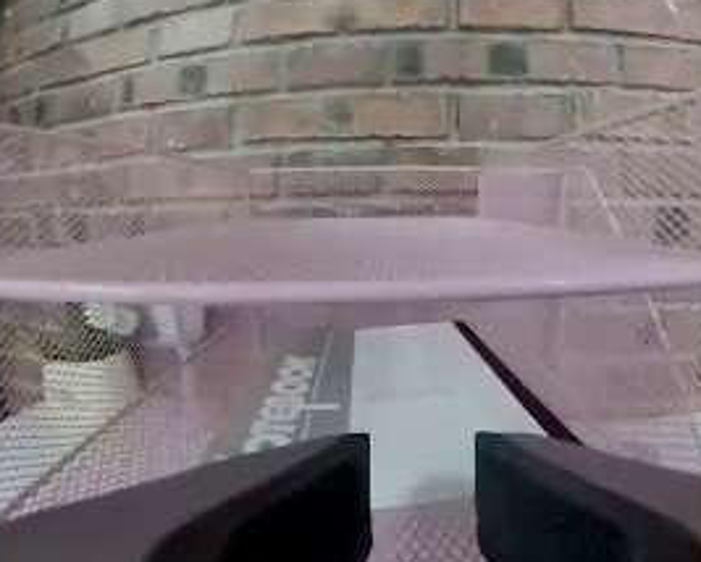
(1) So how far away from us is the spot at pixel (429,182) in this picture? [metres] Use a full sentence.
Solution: The camera sees the spot at pixel (429,182) at a depth of 0.390 m.
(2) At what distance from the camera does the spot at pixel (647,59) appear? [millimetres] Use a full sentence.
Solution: The range from the camera to the spot at pixel (647,59) is 301 mm.
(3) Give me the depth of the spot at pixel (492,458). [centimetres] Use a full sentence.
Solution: The distance between the lens and the spot at pixel (492,458) is 9.4 cm.
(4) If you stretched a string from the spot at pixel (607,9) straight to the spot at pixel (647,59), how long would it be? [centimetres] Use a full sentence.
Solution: distance from the spot at pixel (607,9) to the spot at pixel (647,59) is roughly 6.9 cm
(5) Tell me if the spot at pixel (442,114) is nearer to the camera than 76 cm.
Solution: yep
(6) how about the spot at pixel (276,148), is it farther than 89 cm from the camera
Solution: nope
